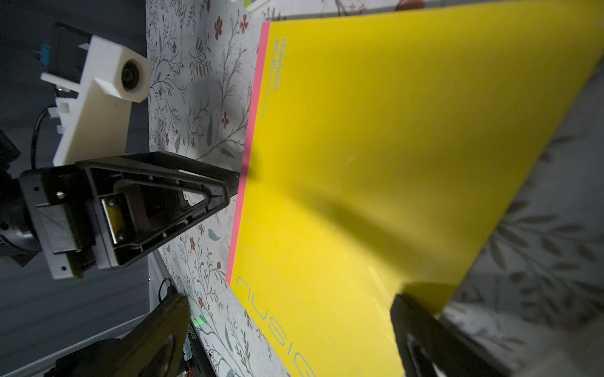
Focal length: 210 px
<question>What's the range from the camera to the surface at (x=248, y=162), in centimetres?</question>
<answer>17 cm</answer>
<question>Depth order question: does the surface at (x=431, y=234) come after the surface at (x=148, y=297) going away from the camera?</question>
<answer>nope</answer>
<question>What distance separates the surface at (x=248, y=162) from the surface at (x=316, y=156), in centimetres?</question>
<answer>7 cm</answer>
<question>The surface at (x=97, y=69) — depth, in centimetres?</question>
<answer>12 cm</answer>
